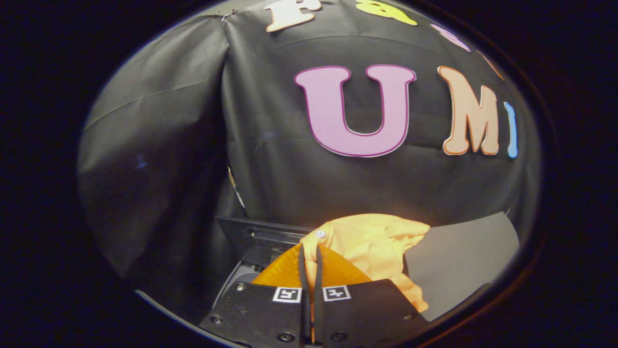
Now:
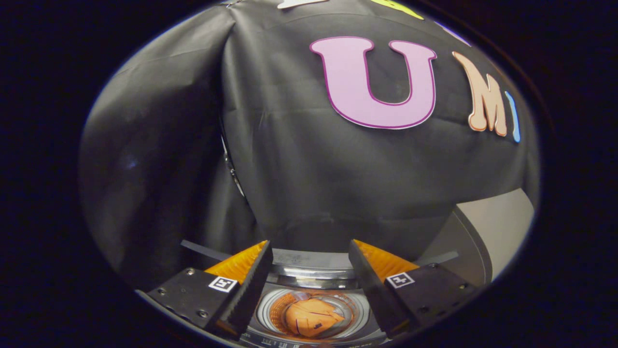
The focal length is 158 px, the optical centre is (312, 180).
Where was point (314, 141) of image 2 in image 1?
[305, 162]
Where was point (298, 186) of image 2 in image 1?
[295, 190]
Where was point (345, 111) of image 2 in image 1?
[325, 141]
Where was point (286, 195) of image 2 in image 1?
[287, 196]
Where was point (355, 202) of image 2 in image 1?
[333, 203]
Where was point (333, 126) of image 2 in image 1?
[317, 153]
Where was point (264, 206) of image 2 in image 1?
[272, 203]
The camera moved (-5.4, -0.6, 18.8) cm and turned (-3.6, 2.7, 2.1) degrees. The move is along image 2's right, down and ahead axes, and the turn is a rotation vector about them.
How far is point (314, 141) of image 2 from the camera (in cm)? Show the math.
In image 1: (305, 162)
Lens distortion: too large to triangulate
Depth ≈ 31.9 cm
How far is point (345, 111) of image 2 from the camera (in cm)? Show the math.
In image 1: (325, 141)
Lens distortion: too large to triangulate
Depth ≈ 27.3 cm
